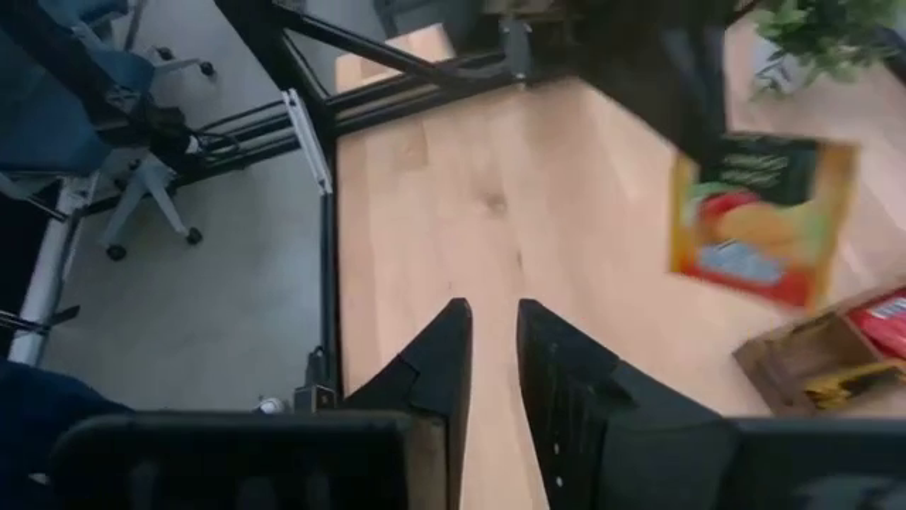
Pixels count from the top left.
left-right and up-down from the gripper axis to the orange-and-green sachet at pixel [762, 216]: right: 113 mm, then up: 5 mm
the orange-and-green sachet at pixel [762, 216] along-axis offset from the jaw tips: 80 mm
